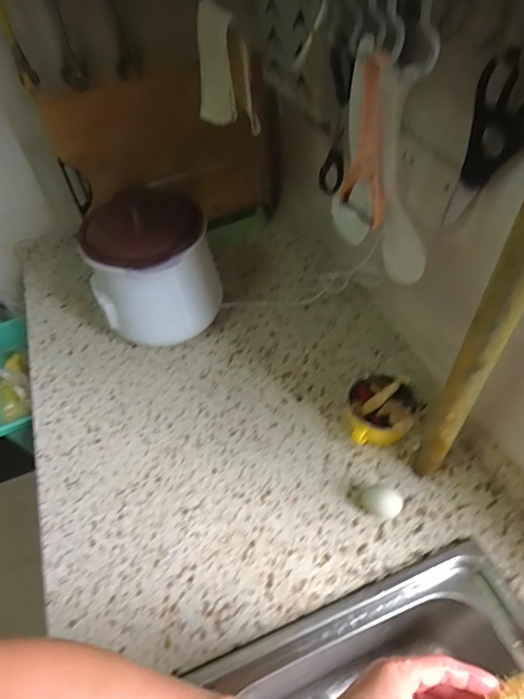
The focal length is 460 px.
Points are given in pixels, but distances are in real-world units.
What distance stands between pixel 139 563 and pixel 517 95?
639 millimetres

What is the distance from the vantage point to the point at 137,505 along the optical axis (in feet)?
2.063

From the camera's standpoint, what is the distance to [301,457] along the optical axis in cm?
65.9

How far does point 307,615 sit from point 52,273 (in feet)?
2.687

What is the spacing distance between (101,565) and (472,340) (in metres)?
0.512

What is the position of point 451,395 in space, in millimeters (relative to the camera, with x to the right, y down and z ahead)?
(197, 47, 476)

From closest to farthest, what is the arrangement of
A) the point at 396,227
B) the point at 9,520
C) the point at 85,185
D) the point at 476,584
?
the point at 396,227 < the point at 476,584 < the point at 85,185 < the point at 9,520

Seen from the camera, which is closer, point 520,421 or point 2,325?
point 520,421

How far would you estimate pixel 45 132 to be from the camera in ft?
2.639

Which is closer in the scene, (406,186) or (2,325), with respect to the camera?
(406,186)

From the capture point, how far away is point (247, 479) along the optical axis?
643mm

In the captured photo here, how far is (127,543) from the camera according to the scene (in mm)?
595

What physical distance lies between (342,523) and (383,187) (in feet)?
1.347

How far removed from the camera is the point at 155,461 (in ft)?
2.216

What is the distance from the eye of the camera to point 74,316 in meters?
0.902

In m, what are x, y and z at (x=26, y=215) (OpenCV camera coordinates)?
(-0.495, -0.282, 0.966)

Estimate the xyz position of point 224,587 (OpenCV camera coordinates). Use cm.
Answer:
(-4.5, 28.6, 55.3)

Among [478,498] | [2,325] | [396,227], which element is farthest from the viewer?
[2,325]

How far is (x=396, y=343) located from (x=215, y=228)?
0.488 metres

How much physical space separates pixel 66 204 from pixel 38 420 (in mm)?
463

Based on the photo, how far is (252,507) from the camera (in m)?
0.617

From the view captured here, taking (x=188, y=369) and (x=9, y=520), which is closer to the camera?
(x=188, y=369)

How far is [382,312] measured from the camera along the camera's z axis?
0.751 m
